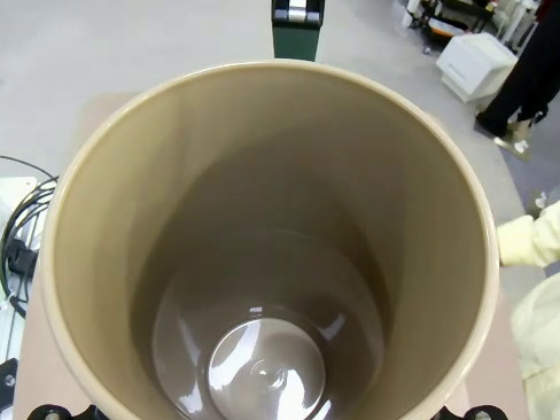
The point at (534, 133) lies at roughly 2.19 m from the camera.
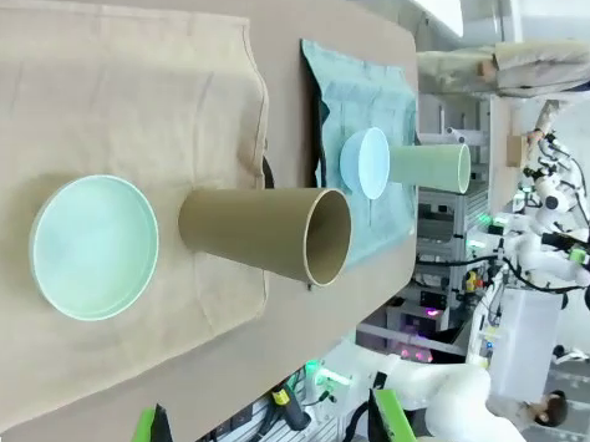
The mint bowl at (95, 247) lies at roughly 0.35 m from the camera.
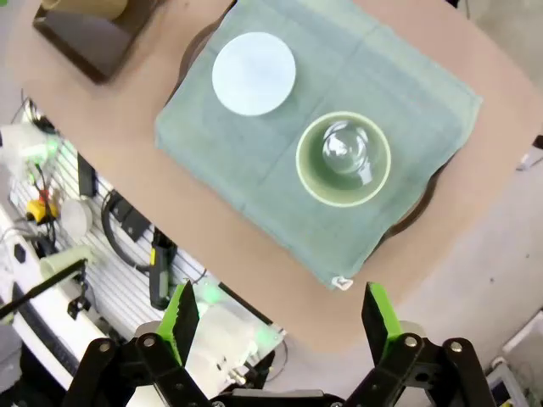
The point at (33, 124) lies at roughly 0.69 m from the camera.
